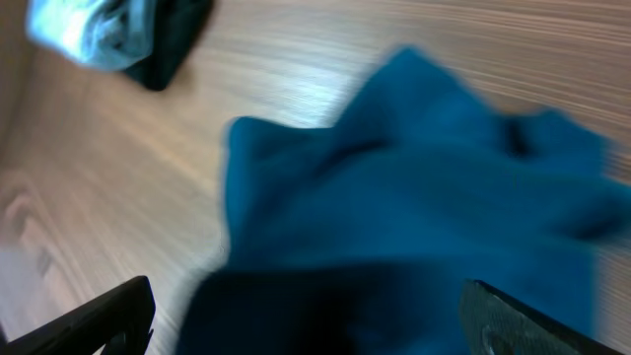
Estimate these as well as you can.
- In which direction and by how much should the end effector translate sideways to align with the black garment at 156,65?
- 17.9 cm left
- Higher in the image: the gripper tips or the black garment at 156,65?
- the black garment at 156,65
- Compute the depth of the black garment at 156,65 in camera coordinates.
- about 36.0 cm
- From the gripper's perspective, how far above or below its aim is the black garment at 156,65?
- 3.6 cm up
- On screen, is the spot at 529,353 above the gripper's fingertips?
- no
